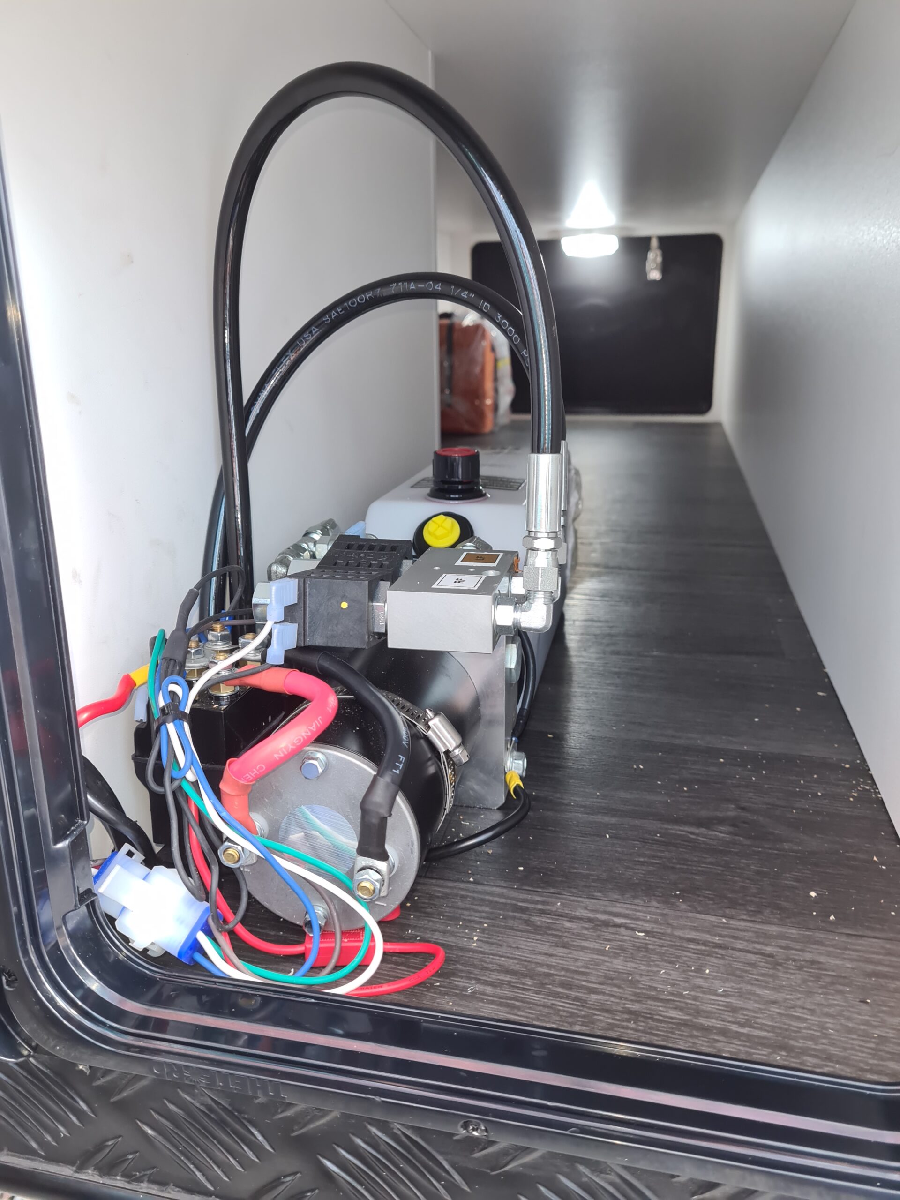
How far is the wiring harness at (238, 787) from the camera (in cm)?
39.0
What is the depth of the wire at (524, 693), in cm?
50.3
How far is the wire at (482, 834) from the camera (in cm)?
47.9
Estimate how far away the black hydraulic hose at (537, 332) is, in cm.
42.9
